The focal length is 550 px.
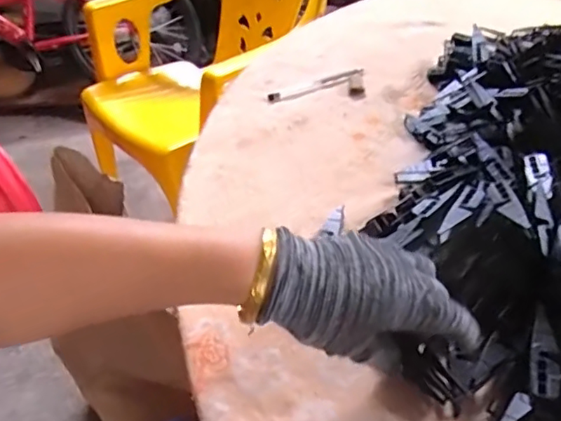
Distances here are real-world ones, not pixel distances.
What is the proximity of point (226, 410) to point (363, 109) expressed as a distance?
1.228ft

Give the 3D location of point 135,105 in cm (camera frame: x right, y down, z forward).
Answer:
(-36.8, -26.7, 143.2)

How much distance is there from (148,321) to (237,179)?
631mm

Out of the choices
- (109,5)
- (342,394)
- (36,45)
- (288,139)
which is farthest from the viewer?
(36,45)

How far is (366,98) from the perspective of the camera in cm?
62.6

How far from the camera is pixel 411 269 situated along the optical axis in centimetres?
33.3

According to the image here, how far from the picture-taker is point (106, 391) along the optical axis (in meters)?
1.111

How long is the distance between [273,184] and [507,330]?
24.6 cm

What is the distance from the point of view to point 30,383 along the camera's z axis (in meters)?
1.199

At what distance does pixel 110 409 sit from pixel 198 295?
2.982 ft

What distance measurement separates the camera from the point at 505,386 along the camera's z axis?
35.0 cm

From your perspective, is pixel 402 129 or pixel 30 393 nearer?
pixel 402 129

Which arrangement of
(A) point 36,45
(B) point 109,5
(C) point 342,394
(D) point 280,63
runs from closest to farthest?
(C) point 342,394 < (D) point 280,63 < (B) point 109,5 < (A) point 36,45

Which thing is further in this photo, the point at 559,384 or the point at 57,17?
the point at 57,17

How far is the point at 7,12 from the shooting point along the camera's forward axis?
1.942 metres

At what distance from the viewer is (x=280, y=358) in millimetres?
378

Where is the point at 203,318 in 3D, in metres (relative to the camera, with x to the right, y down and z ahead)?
(-0.056, 0.078, 0.404)

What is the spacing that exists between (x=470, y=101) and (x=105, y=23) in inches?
46.04

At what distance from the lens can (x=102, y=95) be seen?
145.4 cm

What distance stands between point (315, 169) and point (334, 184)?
28 millimetres

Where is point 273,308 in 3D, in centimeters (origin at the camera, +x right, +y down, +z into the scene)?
(-0.4, 5.4, 30.8)

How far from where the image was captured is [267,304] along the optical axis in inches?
12.10

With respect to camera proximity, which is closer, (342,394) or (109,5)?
(342,394)
